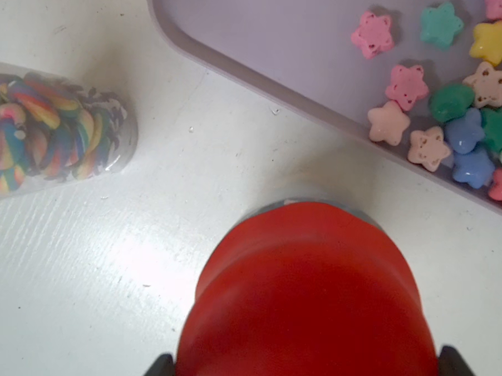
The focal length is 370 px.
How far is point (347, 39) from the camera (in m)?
0.22
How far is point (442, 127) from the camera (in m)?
0.22
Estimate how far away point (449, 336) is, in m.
0.23
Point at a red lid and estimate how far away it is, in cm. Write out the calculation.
Location: (299, 276)
Edges: (177, 352), (435, 352)
Span in the image = 435 - 177 = 258 px
Actual span: about 6.3 cm
Depth = focal length * actual span / span in the image = 370 * 6.3 / 258 = 9.0 cm
